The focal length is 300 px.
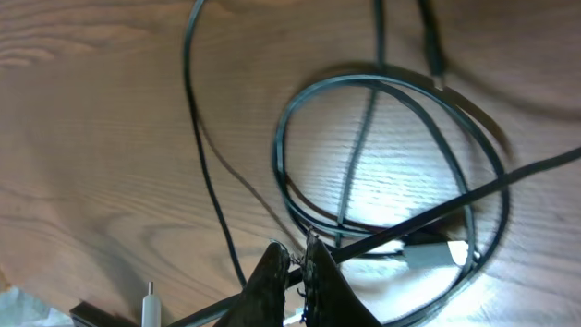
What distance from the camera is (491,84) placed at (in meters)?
0.152

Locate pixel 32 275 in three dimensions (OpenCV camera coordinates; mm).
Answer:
(-520, 226, 597)

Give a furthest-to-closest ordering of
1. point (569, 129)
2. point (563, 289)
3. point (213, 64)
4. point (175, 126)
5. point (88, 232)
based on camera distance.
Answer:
1. point (88, 232)
2. point (175, 126)
3. point (213, 64)
4. point (563, 289)
5. point (569, 129)

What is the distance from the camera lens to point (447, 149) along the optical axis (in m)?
0.170

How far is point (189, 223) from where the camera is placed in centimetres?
30.2

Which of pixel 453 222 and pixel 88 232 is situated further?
pixel 88 232

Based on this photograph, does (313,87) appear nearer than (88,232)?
Yes

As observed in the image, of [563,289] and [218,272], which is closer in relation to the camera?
[563,289]

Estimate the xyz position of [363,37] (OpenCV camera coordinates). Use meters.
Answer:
(0.042, -0.073, 0.173)

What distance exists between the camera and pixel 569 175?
148mm

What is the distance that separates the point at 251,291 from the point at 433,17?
0.525 feet

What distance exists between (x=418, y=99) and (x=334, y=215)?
98mm

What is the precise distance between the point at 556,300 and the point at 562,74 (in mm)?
124

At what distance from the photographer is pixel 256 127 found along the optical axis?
22.8 cm

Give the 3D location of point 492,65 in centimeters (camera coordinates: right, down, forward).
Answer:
(10.1, -4.9, 14.9)

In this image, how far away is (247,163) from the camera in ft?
0.797

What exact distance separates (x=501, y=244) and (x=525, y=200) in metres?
0.029

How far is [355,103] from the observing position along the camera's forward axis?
18.7 cm

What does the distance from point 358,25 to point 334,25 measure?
15mm

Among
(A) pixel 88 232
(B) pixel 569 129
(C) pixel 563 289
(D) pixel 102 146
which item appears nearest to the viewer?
(B) pixel 569 129

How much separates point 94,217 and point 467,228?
16.81 inches

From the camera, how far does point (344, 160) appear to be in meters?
0.202

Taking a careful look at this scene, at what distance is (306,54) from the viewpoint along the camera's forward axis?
7.57 inches
